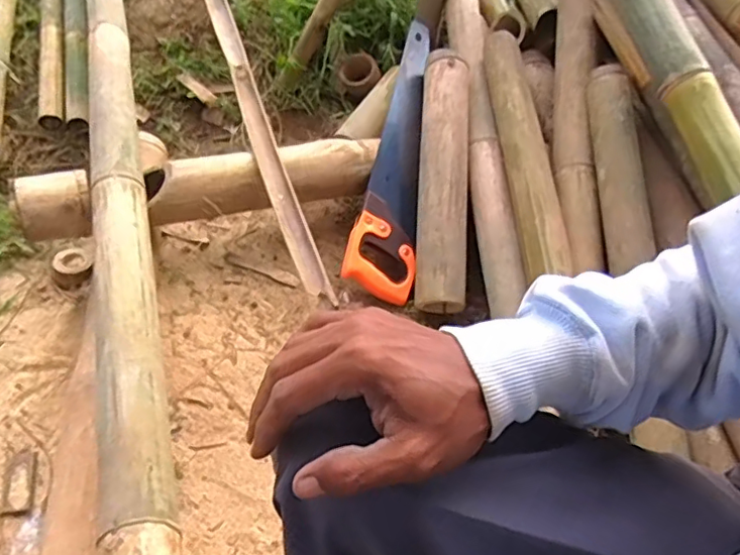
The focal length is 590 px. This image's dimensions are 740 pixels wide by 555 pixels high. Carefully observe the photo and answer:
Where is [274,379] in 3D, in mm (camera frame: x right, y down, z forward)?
(-52, 55, 316)

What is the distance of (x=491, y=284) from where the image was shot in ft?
2.800

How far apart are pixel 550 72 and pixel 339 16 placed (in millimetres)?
413

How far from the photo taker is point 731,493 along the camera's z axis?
38.2cm

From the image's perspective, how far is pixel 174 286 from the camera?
0.871m

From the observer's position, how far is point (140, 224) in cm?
72.9

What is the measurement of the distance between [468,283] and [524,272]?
0.090 m

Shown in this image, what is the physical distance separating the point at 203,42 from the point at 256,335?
2.171ft

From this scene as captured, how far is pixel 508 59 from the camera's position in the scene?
0.946 metres

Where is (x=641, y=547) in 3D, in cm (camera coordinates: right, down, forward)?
(15.2, 15.2, 32.5)

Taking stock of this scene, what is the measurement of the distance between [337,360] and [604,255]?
0.633 m

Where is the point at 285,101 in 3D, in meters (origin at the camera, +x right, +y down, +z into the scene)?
(-0.165, -0.343, 1.151)

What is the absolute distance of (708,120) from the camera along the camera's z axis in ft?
2.400

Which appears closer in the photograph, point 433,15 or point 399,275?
point 399,275

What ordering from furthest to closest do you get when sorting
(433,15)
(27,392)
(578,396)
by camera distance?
(433,15)
(27,392)
(578,396)

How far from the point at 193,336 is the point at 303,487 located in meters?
0.575

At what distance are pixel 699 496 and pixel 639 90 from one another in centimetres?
69.0

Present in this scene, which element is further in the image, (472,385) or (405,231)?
(405,231)

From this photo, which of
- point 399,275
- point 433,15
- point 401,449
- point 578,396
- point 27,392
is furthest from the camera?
point 433,15

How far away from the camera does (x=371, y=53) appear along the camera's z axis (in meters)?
1.185

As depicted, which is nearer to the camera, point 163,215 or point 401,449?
point 401,449

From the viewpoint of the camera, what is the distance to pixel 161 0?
1226 millimetres

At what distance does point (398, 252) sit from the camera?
0.905m
